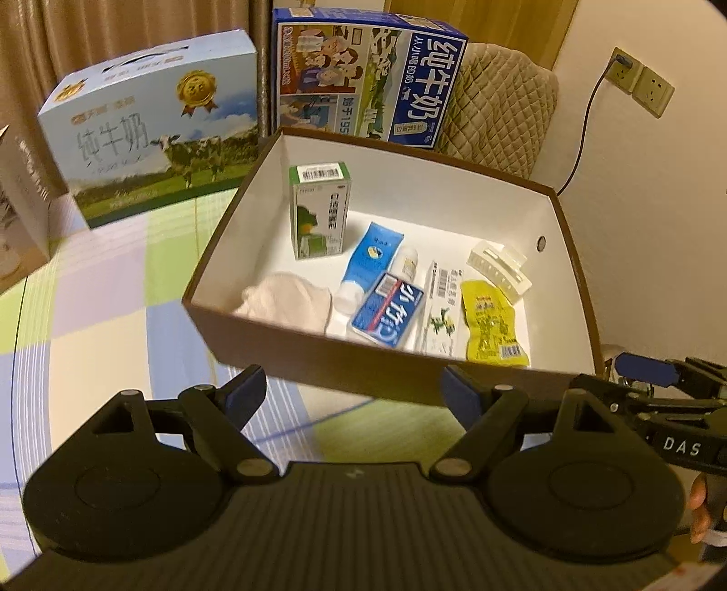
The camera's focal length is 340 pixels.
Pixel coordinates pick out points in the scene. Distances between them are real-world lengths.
[request] How far apart, point to point, are the point at (270,62) and the point at (491,90)?
[reply] ~0.438 metres
[request] Is the point at (270,62) or the point at (93,114) the nearer one?
[reply] The point at (93,114).
[request] From the camera, how far is the point at (483,57)?
[reply] 0.499 metres.
[request] How far is it from the point at (297,128) over to the point at (485,52)?
[reply] Straight line: 0.435 metres.
